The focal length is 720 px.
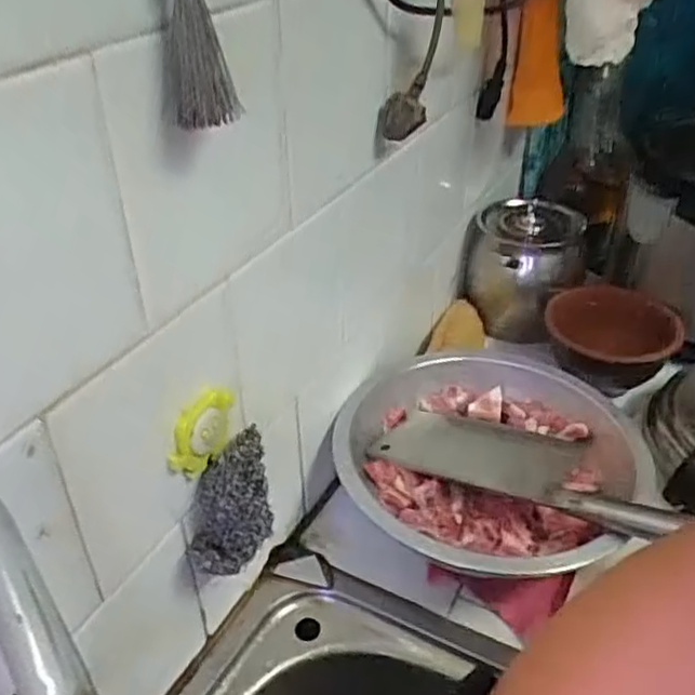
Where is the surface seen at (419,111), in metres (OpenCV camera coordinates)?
(0.065, -0.210, 0.639)

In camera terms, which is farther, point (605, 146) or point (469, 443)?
point (605, 146)

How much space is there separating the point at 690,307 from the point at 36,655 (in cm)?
93.0

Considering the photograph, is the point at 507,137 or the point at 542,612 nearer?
the point at 542,612

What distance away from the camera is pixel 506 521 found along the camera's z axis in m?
0.630

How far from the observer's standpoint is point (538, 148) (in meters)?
1.165

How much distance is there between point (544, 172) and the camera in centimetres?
125.2

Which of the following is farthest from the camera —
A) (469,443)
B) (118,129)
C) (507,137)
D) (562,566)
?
(507,137)

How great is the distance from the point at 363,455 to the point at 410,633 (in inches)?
6.98

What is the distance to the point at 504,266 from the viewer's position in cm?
88.7

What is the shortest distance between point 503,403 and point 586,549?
0.230 metres

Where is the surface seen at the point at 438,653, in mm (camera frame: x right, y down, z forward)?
(74, 249, 579)

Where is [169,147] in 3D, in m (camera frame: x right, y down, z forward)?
(-0.097, -0.108, 0.390)

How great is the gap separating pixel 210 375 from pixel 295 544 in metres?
0.245

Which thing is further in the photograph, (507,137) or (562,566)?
(507,137)

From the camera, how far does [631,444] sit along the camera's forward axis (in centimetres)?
68.0

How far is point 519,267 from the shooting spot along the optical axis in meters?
0.894

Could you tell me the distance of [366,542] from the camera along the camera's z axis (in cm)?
65.5

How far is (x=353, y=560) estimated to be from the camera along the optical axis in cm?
64.6

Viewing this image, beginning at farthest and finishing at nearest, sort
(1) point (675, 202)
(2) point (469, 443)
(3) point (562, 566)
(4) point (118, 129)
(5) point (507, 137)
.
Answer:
1. (5) point (507, 137)
2. (1) point (675, 202)
3. (2) point (469, 443)
4. (3) point (562, 566)
5. (4) point (118, 129)

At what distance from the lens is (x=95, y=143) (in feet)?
1.128

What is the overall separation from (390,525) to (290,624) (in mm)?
125

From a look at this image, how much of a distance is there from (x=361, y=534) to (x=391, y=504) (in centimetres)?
3.9
